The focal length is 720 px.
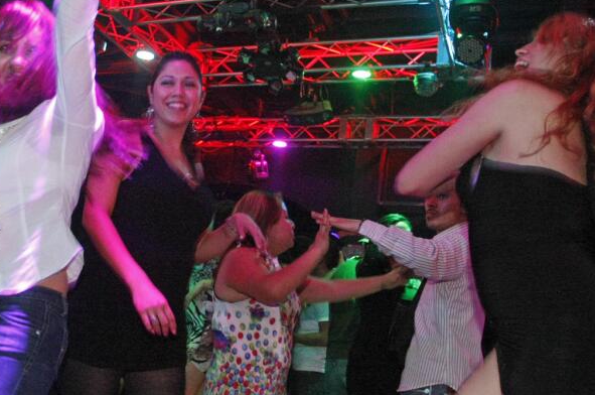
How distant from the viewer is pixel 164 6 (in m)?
9.34

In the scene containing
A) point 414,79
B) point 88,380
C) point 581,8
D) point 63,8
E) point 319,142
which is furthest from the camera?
point 319,142

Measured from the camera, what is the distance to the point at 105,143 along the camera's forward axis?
2168 mm

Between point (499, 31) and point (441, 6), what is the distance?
2207mm

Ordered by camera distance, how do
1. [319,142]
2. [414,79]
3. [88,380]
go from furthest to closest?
[319,142]
[414,79]
[88,380]

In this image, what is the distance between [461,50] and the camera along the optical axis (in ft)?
25.6

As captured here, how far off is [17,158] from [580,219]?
131 centimetres

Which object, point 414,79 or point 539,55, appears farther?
point 414,79

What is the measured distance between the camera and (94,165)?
217 centimetres

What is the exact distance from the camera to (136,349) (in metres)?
2.06

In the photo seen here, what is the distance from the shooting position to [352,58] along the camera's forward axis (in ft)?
34.9

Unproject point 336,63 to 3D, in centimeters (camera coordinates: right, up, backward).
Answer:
(56, 203, -1126)

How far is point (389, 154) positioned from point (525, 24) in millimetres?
3600

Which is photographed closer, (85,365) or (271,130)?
(85,365)

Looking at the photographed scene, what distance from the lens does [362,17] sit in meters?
10.5

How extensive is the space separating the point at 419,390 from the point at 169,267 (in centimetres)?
103

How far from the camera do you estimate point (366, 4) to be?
8.97 metres

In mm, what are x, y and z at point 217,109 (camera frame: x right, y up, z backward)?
(-1546, 1683, -13759)

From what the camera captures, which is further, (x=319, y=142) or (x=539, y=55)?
(x=319, y=142)

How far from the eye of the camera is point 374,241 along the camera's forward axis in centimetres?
277

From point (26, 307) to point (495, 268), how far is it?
1067 millimetres

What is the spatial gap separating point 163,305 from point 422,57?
9.45 metres

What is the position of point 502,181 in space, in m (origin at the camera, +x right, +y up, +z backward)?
(0.44, 0.03, -1.64)
